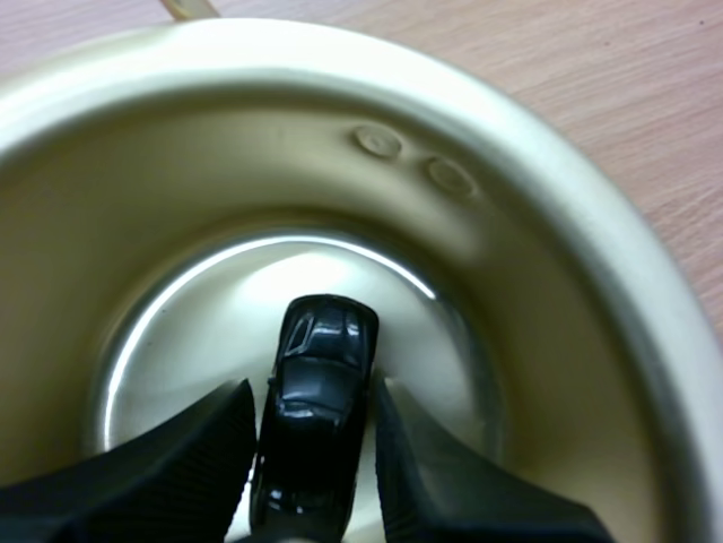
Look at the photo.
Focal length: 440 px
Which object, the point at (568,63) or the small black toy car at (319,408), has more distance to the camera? the point at (568,63)
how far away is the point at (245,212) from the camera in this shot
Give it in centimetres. approximately 12 cm
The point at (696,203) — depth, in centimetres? approximately 13 cm
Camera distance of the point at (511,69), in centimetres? approximately 14 cm
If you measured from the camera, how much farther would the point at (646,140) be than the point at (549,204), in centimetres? approximately 7 cm
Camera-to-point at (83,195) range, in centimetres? approximately 9 cm
